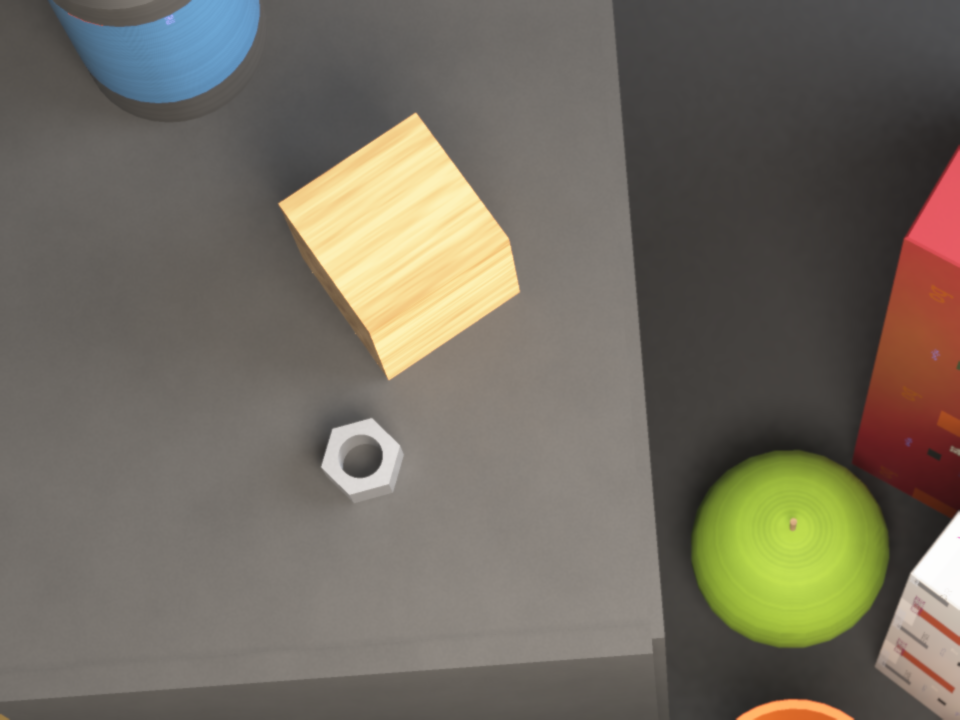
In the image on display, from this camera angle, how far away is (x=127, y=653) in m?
0.698

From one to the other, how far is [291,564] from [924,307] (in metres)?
0.237

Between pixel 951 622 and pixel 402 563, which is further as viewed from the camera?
pixel 951 622

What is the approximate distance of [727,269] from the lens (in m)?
1.059

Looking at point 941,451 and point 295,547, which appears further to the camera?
point 941,451

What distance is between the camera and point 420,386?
28.07 inches

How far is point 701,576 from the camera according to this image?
977mm

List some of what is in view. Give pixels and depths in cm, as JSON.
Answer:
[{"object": "cube", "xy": [402, 245], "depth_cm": 67.8}]

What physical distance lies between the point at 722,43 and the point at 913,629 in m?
0.299

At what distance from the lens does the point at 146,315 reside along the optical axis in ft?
2.380

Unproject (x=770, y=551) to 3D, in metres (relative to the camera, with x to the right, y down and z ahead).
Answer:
(0.108, 0.071, 0.954)

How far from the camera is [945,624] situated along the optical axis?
0.865 meters

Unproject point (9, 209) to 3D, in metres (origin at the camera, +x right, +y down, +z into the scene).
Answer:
(-0.136, -0.043, 0.738)

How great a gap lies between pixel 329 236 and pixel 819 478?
0.339 m

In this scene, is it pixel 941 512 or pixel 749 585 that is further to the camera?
pixel 941 512

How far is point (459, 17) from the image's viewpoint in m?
0.745

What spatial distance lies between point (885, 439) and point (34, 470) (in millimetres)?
380

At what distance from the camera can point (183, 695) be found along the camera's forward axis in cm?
70.4
